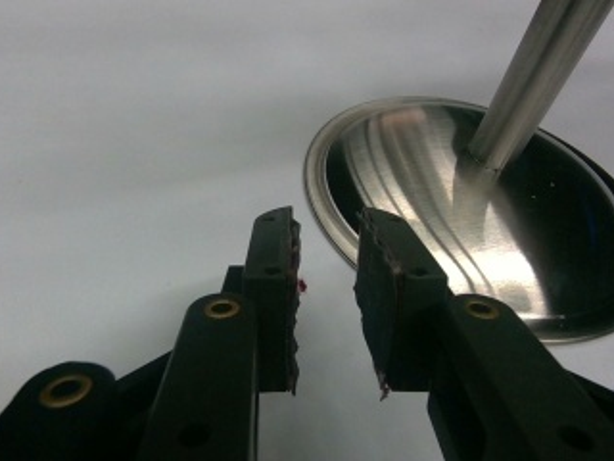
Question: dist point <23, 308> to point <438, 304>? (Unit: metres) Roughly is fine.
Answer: About 0.12 metres, straight-line.

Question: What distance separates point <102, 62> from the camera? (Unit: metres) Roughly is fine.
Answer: Its depth is about 0.23 metres.

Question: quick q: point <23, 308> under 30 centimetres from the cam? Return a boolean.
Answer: True

